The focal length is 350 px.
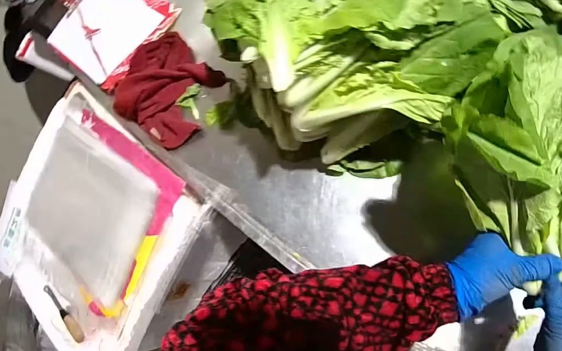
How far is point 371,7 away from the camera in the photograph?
313 millimetres

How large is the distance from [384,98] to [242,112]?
0.281 m

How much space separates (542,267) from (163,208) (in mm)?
530

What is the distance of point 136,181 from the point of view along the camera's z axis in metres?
0.575

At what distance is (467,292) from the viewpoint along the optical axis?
251 millimetres

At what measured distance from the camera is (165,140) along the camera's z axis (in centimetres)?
61.6

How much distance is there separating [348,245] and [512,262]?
25.0cm

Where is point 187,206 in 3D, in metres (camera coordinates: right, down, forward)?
(-0.150, 0.047, 0.537)

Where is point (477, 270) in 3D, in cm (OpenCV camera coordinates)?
(16.8, 8.0, 25.3)

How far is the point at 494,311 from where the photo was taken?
39.2cm

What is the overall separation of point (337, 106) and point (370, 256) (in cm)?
21.6

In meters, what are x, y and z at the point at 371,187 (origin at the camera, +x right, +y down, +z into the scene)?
(0.128, 0.016, 0.479)

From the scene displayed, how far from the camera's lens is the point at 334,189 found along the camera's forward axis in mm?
500

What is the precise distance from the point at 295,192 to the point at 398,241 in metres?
0.242

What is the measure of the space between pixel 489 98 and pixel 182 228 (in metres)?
0.459

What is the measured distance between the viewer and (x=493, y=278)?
0.803 feet

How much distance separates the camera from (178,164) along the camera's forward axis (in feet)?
1.935

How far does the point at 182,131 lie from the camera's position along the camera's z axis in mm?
598
